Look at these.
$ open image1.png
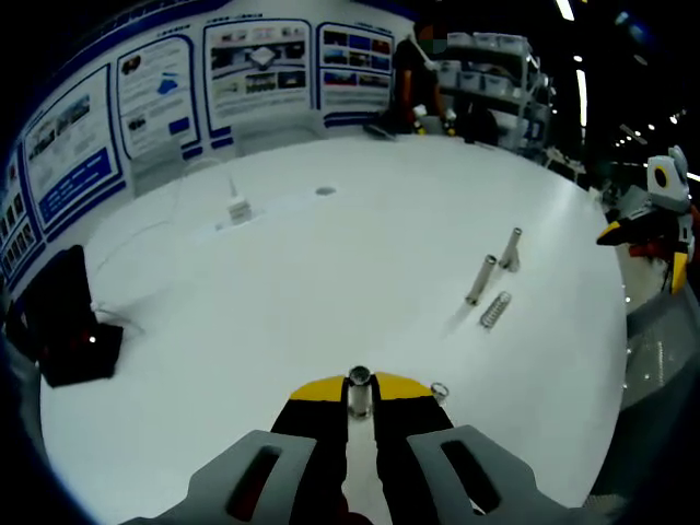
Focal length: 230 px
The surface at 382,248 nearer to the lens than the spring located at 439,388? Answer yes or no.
no
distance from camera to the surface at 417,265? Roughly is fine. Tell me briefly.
269mm.
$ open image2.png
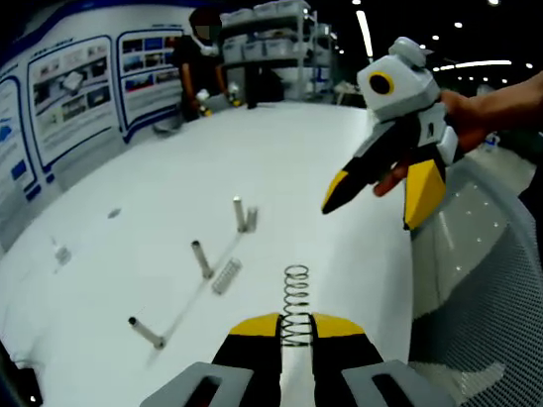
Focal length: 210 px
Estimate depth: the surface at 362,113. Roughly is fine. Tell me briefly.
It's about 1259mm away.
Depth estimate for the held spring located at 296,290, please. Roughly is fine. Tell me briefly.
About 232mm.
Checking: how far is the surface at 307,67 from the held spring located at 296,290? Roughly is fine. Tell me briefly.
The distance is about 3445mm.
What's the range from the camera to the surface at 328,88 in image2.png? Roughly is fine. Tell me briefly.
3398mm from the camera.
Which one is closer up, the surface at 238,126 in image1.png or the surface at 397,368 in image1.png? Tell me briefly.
Going with the surface at 397,368 in image1.png.
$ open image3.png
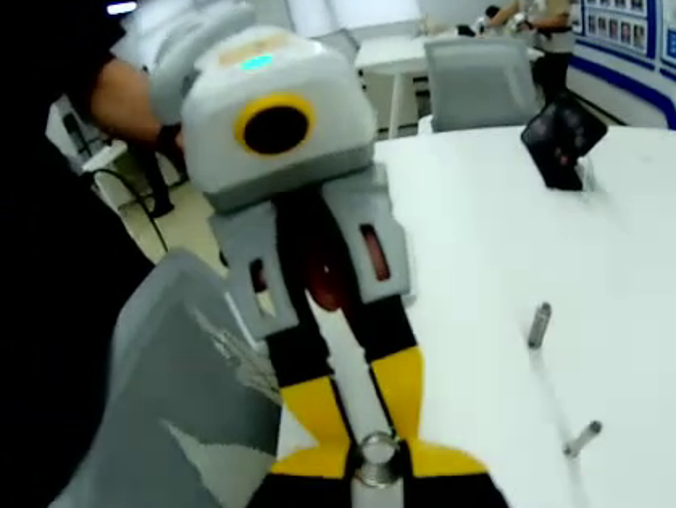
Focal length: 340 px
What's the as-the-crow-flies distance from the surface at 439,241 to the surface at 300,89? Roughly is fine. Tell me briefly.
Just about 366mm.
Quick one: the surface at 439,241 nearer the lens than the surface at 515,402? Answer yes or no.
no
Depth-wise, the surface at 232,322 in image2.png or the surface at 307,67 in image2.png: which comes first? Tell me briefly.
The surface at 232,322 in image2.png.
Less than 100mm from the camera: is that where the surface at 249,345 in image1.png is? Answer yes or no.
no
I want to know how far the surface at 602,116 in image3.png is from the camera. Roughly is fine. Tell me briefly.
Maybe 2426mm.
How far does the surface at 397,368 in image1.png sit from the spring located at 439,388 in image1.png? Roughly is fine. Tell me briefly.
It comes to 39mm.
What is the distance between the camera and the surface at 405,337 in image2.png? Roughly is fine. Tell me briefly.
Roughly 158mm from the viewpoint.
